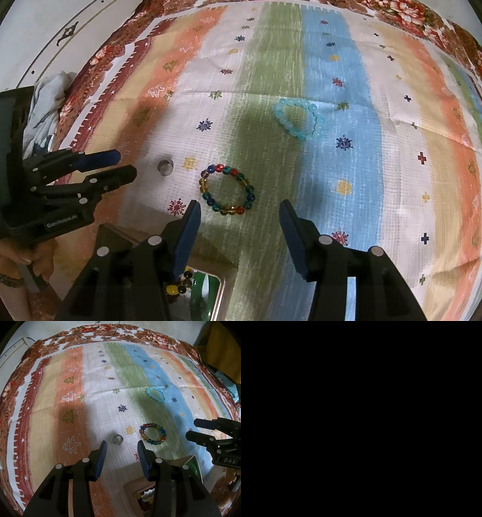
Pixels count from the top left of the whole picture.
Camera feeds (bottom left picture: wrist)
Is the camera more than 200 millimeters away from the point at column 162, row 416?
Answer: yes
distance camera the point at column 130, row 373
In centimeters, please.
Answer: 30.0 centimeters
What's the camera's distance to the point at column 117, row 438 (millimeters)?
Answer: 195 millimeters
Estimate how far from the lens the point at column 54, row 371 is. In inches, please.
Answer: 10.1 inches
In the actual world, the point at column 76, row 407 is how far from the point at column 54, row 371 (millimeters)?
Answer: 236 millimeters
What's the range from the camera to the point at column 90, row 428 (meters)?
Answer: 0.195 meters
